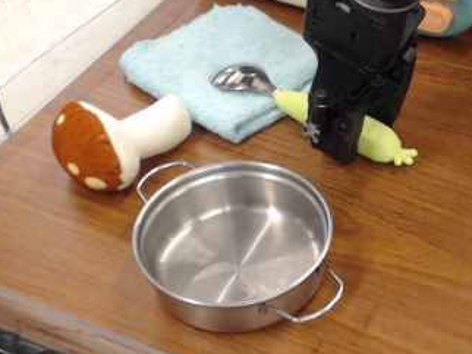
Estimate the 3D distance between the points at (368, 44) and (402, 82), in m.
0.059
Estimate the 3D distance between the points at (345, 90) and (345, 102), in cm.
1.4
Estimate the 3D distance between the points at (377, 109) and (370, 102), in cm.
0.6
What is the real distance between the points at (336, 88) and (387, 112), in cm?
8.2
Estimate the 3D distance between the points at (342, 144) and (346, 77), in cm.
4.0
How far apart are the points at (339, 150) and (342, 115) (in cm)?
3.8
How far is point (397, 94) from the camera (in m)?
0.515
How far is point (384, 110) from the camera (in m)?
0.530
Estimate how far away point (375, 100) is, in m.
0.529
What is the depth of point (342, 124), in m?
0.471
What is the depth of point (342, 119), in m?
0.469
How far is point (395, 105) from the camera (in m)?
0.522
